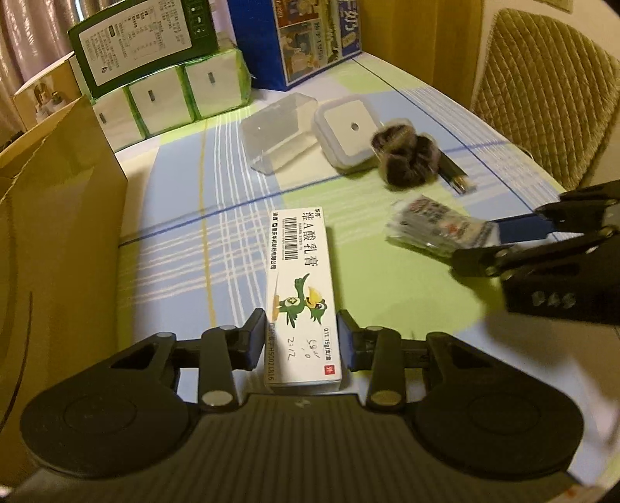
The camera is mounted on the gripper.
What's the straight distance from point 228,372 over to point 151,81 (cm)? Answer in JSON.

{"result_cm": 40.9}

Which one is deeper in the image, point 509,65 or point 66,132? Answer in JSON.

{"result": "point 509,65"}

Distance from point 509,65 to point 215,89 (cm)? Answer in JSON.

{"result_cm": 75.3}

From where this photo was taken, how far away is point 228,372 (cm)? Answer in JSON.

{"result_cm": 7.2}

